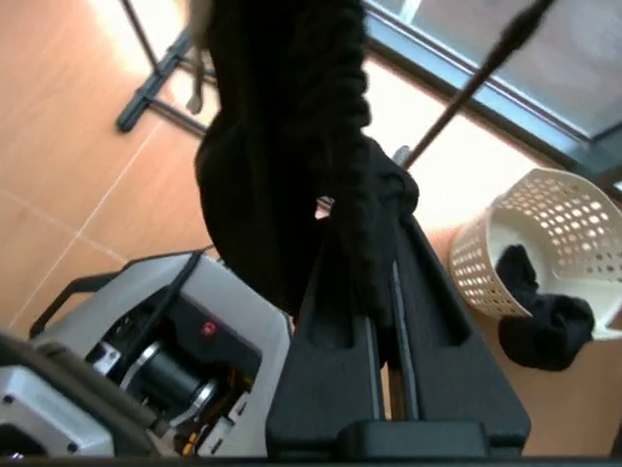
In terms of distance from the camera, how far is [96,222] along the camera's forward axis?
3.760ft

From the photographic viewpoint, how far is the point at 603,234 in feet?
3.350

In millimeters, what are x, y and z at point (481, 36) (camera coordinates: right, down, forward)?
(484, -556, 1147)

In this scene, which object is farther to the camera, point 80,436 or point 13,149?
point 13,149

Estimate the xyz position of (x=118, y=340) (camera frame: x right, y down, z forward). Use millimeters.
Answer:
(-402, 225, 906)

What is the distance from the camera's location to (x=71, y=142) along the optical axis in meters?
1.175

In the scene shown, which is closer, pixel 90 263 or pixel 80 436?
pixel 80 436

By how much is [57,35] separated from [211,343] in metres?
0.993

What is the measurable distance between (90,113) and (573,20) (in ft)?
4.173

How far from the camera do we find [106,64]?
122.2 centimetres

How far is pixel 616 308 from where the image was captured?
3.102 feet

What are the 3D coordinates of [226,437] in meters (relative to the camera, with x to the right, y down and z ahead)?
(-0.172, 0.419, 0.870)

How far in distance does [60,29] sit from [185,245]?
72.0cm

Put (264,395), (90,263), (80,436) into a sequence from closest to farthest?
(80,436), (264,395), (90,263)

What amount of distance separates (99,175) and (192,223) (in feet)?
0.919

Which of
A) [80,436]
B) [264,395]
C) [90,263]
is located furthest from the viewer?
[90,263]

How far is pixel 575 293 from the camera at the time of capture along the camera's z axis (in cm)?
107.9

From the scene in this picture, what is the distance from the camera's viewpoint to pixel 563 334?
88.0 centimetres

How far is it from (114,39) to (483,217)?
113.6 centimetres

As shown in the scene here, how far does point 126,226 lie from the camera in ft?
3.784

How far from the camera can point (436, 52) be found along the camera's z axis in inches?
49.34

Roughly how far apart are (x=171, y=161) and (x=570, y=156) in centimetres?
120.2

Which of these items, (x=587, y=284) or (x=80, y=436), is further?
(x=587, y=284)
